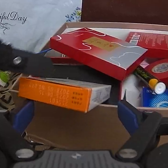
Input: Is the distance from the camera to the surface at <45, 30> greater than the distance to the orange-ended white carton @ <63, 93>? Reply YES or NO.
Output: YES
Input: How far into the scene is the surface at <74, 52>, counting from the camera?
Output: 25.4 centimetres
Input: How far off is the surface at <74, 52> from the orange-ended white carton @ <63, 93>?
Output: 14.3 centimetres
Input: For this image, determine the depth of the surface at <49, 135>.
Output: 25.1 centimetres
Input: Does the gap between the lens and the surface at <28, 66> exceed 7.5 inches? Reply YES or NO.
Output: NO
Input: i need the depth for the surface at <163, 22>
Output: 40.1 centimetres
